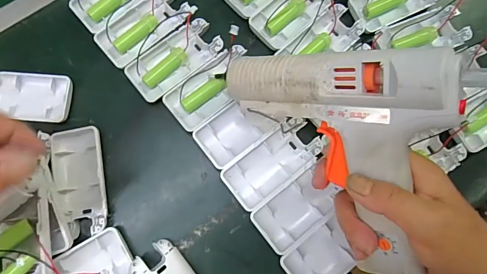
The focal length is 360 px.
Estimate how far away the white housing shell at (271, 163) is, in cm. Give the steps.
Opposite edges: (238, 201), (318, 137)
Physical size ≈ 9.6 cm
Size in the image = sqrt((318 - 238)^2 + (201 - 137)^2) = 102 px
Depth = focal length * physical size / size in the image = 360 * 9.6 / 102 = 33.9 cm
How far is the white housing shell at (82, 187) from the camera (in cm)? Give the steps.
Opposite edges: (80, 127), (93, 236)
Physical size ≈ 10.0 cm
Size in the image = sqrt((93 - 80)^2 + (236 - 127)^2) = 110 px
Depth = focal length * physical size / size in the image = 360 * 10.0 / 110 = 32.7 cm
